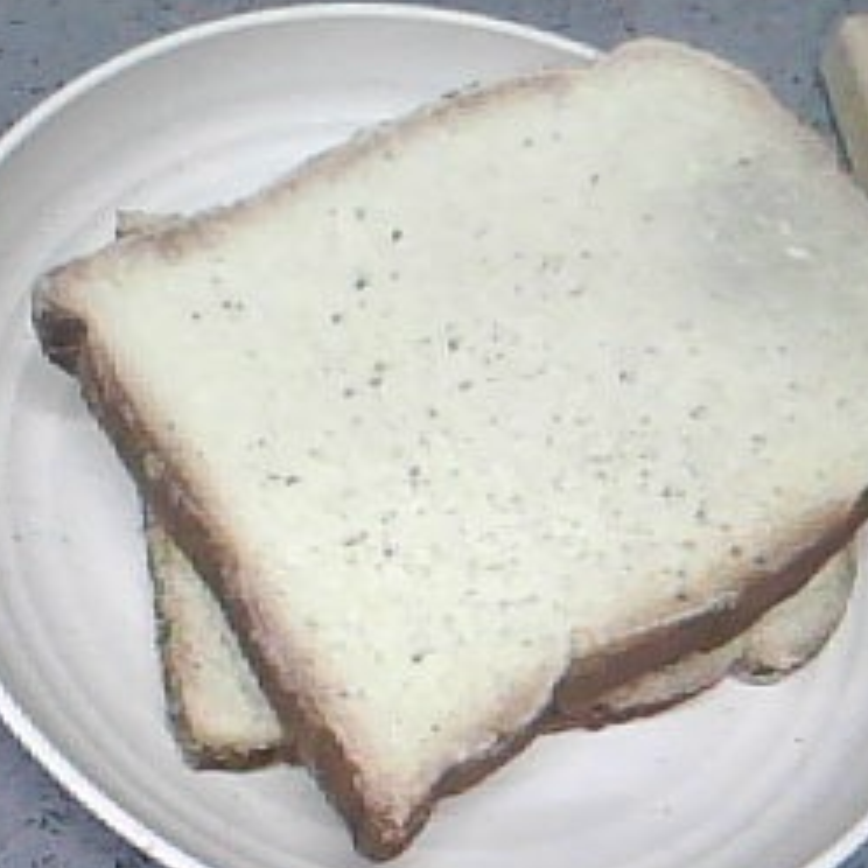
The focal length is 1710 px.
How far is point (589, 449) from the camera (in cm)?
28.1
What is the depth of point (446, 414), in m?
0.280
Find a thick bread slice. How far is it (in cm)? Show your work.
Pixel: (523, 393)
Opposite edges: (372, 131), (693, 649)
Size in pixels = sqrt((693 - 372)^2 + (649 - 131)^2) = 609 px
True size: about 10.6 cm
Depth = focal length * true size / size in pixels = 1710 * 10.6 / 609 = 29.8 cm
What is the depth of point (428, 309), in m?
0.288
